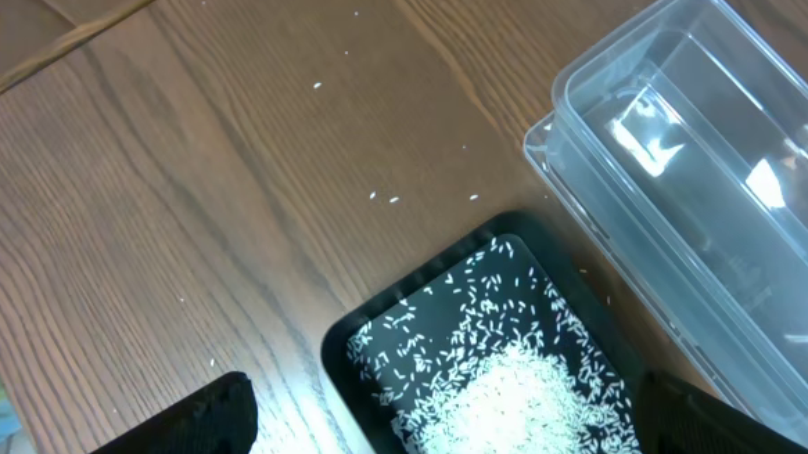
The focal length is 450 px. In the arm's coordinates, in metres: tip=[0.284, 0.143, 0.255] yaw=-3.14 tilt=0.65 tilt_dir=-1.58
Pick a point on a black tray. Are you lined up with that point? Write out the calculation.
Black tray: pixel (514, 224)
Spot straight below the gripper: (433, 341)
Gap right in the image ~ 0.066 m
Gap up in the image ~ 0.095 m
Image right, in the arm's axes = (cos(yaw), sin(yaw)) = (cos(-3.14), sin(-3.14)) = (-1.000, -0.002)
Image up, in the arm's axes = (-sin(yaw), cos(yaw)) = (0.002, -1.000)
Move = gap right * image right + gap up * image up = 0.066 * (-1.000, -0.002) + 0.095 * (0.002, -1.000) = (-0.066, -0.095) m
New position = tip + move = (0.284, 0.143) + (-0.066, -0.095) = (0.218, 0.048) m
Distance to move = sqrt((-0.066)**2 + (-0.095)**2) = 0.116 m
Lined up (within 0.02 m)? 0.116 >= 0.02, so no
